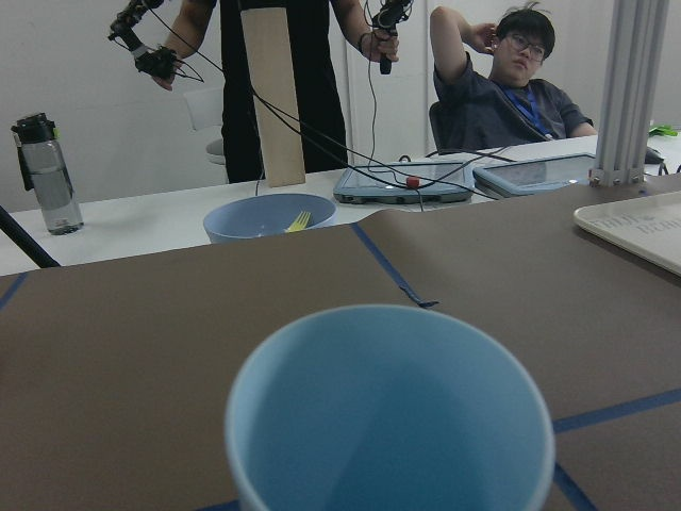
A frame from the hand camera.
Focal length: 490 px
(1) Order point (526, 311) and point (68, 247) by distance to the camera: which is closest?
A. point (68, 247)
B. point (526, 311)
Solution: B
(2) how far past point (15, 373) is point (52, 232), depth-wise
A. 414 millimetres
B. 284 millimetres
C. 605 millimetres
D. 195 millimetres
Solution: C
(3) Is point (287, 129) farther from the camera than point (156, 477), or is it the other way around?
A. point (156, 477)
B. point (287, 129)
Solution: B
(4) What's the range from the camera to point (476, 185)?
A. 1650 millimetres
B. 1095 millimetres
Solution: B
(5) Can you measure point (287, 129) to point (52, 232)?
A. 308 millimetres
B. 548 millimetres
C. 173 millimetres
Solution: B
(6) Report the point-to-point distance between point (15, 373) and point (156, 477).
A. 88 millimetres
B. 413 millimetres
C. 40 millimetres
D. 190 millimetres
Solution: D
